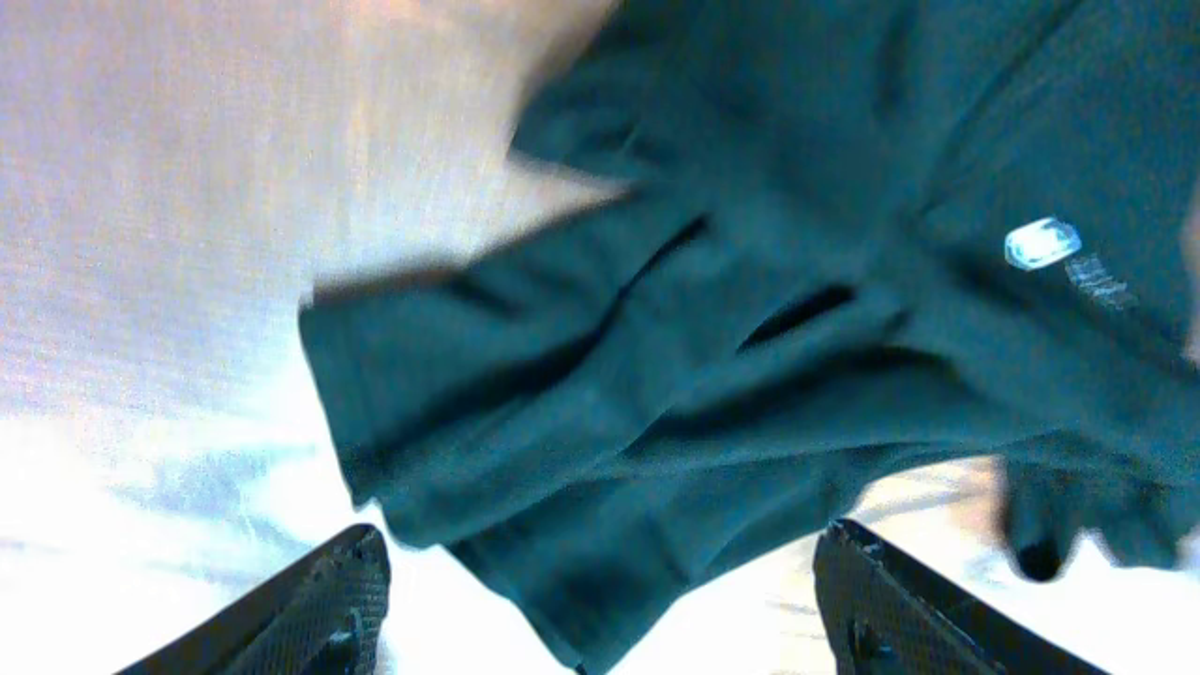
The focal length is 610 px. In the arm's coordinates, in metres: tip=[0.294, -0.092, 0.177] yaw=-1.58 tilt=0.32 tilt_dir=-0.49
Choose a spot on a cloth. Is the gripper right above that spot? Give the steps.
Cloth: at (773, 334)
Spot straight below the gripper: (542, 351)
Error right in the image ≈ 0.106 m
Error up in the image ≈ 0.004 m
Image right, in the arm's axes = (cos(yaw), sin(yaw)) = (cos(-1.58), sin(-1.58)) = (-0.009, -1.000)
Image up, in the arm's axes = (-sin(yaw), cos(yaw)) = (1.000, -0.009)
Move = error right × image right + error up × image up = 0.106 × (-0.009, -1.000) + 0.004 × (1.000, -0.009) = (0.003, -0.106) m
Goal = tip + move = (0.294, -0.092) + (0.003, -0.106) = (0.297, -0.198) m
Length of the move = √(0.003² + (-0.106)²) = 0.106 m
Lined up (within 0.02 m)? 0.106 ≥ 0.02, so no
